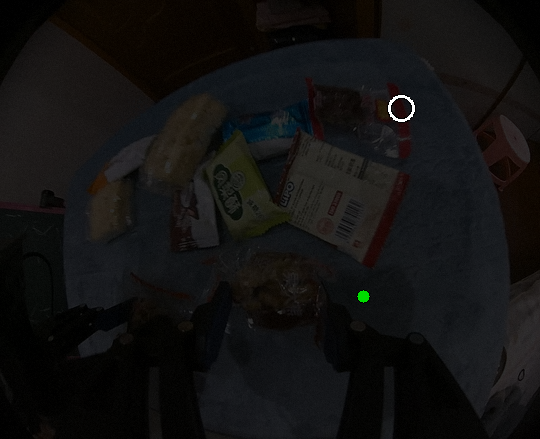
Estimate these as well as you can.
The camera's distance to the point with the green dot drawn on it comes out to 5.0 inches.
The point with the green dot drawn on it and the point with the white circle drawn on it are 6.0 inches apart.
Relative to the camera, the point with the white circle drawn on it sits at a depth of 4.8 inches.
